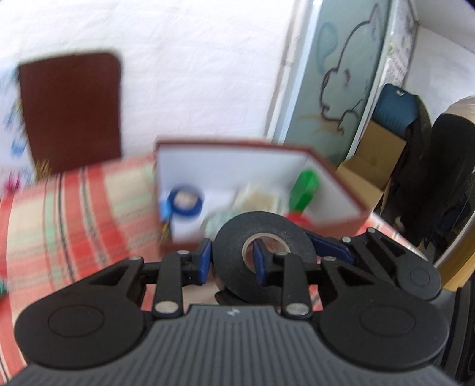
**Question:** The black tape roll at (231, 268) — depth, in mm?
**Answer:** About 137 mm from the camera.

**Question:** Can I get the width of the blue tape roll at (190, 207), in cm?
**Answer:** Looks like 5.5 cm.

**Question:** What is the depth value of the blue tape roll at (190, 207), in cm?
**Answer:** Estimated at 33.4 cm.

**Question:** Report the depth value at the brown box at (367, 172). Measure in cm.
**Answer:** Approximately 134.3 cm.

